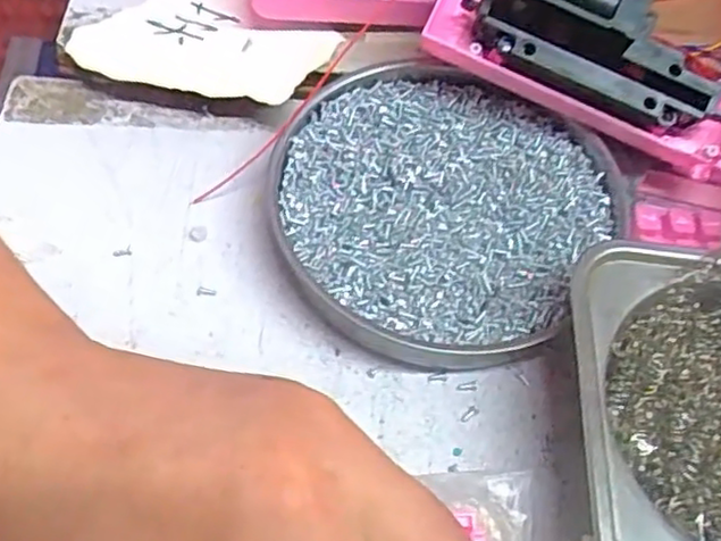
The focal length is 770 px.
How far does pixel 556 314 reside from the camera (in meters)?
0.275

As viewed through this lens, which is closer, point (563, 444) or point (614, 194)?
point (563, 444)

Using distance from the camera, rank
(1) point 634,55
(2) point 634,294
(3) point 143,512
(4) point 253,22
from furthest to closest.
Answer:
1. (4) point 253,22
2. (1) point 634,55
3. (2) point 634,294
4. (3) point 143,512

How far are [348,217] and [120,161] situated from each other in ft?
0.328

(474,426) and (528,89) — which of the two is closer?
(474,426)

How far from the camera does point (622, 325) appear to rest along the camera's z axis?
0.828ft

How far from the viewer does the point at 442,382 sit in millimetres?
282

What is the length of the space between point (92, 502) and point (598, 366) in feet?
0.530

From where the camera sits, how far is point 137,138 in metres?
0.330

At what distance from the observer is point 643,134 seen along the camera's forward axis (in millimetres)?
304

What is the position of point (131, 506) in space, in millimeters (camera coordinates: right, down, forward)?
(-41, 42, 139)

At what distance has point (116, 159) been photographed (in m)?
0.323

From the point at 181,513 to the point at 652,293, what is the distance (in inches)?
7.15

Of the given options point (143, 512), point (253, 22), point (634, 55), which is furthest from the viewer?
point (253, 22)

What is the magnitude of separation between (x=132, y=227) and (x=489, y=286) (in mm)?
142

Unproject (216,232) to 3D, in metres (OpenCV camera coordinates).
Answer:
(-0.057, -0.015, 0.306)

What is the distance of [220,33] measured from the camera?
0.343 meters

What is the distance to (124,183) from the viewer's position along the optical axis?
1.041 ft

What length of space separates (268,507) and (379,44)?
0.254 meters

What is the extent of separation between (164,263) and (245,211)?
0.038m

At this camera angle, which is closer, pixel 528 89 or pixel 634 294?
pixel 634 294

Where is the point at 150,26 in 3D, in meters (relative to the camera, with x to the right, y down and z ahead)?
(-0.093, -0.108, 0.342)

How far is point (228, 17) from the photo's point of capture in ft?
1.135
